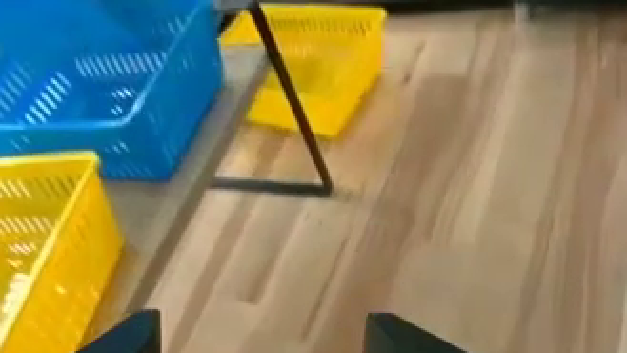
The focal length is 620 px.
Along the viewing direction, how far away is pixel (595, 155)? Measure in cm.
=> 46.9 centimeters
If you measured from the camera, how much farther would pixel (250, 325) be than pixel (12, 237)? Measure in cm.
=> 9.5 centimeters
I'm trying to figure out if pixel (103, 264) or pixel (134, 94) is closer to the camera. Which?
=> pixel (103, 264)
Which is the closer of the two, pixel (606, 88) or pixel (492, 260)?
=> pixel (492, 260)
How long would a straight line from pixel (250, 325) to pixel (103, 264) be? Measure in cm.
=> 16.9 centimeters
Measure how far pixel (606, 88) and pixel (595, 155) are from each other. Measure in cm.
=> 6.9 centimeters
